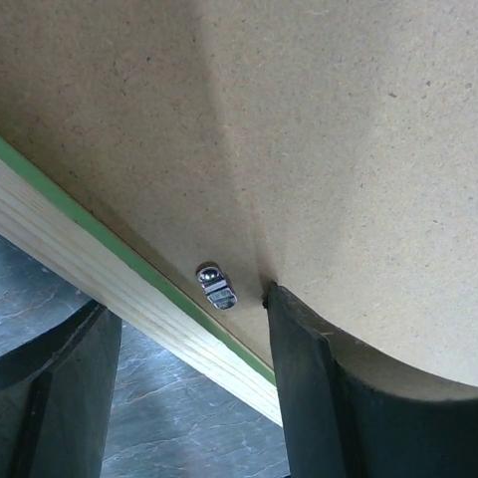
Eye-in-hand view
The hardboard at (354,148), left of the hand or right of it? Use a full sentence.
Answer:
The hardboard at (354,148) lies to the gripper's right.
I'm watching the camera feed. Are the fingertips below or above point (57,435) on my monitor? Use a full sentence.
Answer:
In the shot, the fingertips are above point (57,435).
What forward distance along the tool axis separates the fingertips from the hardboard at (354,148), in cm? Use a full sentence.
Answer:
The fingertips would draw even with the hardboard at (354,148) after a forward move of 2.2 centimetres.
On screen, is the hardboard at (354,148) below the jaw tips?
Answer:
No.
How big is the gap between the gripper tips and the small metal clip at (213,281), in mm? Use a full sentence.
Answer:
The small metal clip at (213,281) is located 9 millimetres from the end effector's fingertips.
